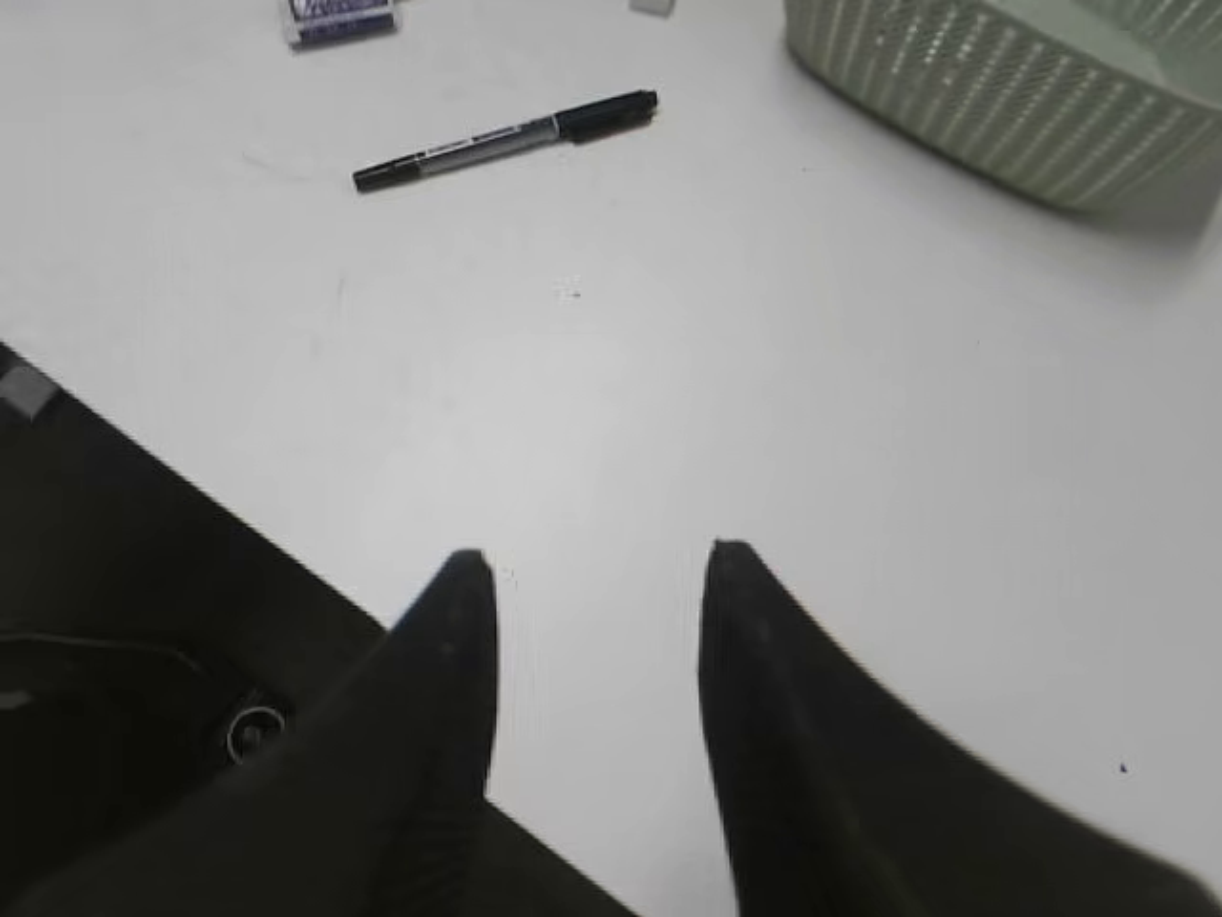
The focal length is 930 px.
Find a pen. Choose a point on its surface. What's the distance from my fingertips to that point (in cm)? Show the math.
Where the fingertips would meet: at (605, 621), depth ~ 12.1 cm
Pen: at (503, 138), depth ~ 39.8 cm
Ahead = object depth - fingertip depth = 39.8 - 12.1 = 27.7 cm
Right of the fingertips ~ -4.6 cm
Down from the fingertips ~ -14.7 cm
Straight-line distance = sqrt(ahead**2 + right**2 + down**2) = sqrt(27.7**2 + (-4.6)**2 + (-14.7)**2) = 31.7 cm
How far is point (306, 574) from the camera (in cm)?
33.7
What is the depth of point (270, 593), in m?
0.992
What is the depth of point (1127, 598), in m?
0.349
